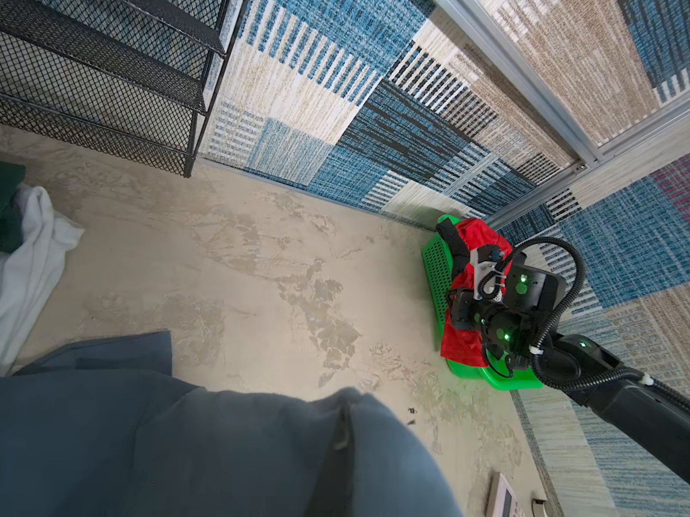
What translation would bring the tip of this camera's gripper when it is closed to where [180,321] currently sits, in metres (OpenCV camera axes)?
(-0.207, 0.024, 0.274)

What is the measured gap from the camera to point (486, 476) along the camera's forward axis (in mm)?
548

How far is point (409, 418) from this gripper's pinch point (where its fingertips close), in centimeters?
47.0

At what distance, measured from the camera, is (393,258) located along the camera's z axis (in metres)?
0.664

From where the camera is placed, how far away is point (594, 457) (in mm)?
612

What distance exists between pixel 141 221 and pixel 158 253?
1.90 inches

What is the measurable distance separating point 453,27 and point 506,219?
57.3cm

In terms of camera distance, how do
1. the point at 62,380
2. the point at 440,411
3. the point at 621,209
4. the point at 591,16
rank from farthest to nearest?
the point at 621,209, the point at 440,411, the point at 591,16, the point at 62,380

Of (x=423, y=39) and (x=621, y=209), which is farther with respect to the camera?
(x=621, y=209)

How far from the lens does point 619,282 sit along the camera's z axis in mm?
610

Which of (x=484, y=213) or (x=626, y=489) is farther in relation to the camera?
(x=484, y=213)

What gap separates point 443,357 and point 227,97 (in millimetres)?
604

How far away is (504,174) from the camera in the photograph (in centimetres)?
68.7

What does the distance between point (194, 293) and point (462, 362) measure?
0.484 metres

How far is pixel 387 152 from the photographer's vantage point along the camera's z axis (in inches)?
22.79

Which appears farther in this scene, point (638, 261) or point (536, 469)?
point (536, 469)

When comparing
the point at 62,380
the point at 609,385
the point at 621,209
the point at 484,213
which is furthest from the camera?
the point at 484,213

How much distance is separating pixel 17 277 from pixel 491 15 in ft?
2.030

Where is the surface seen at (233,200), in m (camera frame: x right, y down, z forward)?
(-0.186, -0.091, 0.488)

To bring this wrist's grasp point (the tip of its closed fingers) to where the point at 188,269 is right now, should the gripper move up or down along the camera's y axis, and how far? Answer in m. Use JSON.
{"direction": "up", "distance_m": 0.034}

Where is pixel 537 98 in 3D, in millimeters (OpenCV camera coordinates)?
(324, -253, 465)

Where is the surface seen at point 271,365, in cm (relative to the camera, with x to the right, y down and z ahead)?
(-10.0, 13.7, 40.7)

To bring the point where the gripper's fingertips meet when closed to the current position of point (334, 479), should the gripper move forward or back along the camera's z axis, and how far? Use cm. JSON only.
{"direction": "back", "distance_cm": 3.1}

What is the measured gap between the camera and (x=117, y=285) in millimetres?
349

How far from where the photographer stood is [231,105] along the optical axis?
448mm

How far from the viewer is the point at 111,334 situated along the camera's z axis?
328 mm

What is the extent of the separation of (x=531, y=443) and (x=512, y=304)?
49.7cm
